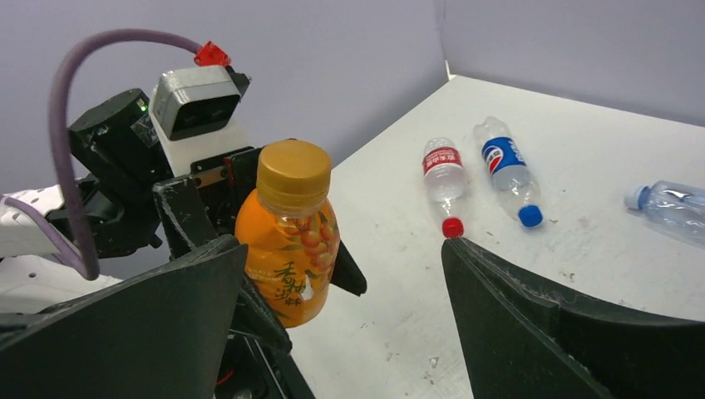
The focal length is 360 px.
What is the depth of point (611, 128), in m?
0.615
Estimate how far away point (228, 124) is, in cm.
25.5
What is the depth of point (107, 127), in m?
0.253
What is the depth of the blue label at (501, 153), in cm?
57.2
